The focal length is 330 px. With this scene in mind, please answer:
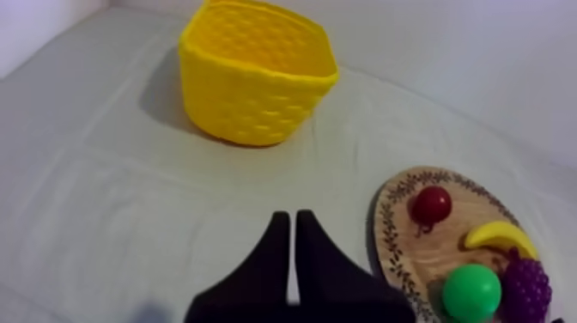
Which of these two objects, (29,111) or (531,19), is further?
(531,19)

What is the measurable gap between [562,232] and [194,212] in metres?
0.68

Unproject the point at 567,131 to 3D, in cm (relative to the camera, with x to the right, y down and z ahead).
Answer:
(83.7, -9.6, 72.6)

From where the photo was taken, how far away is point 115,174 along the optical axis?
0.34 meters

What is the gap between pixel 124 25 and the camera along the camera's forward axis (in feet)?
1.95

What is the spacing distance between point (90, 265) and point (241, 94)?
239 mm

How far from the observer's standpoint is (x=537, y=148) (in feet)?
2.54

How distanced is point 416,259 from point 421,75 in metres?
0.49

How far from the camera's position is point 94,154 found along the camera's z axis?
0.35m

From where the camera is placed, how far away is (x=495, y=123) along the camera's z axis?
0.76 metres

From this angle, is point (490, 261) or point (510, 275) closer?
point (510, 275)

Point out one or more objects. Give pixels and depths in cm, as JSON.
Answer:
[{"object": "green ball", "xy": [470, 291], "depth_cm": 28.3}, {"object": "board", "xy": [401, 259], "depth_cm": 35.2}]

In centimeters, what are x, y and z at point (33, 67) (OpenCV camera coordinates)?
(-43.0, -16.3, 42.2)

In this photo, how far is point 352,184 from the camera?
0.44 metres

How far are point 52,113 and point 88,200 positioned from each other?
6.66 inches

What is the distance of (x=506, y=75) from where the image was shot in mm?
666

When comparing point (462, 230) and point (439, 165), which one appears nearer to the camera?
point (462, 230)

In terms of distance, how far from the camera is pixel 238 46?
0.53 metres
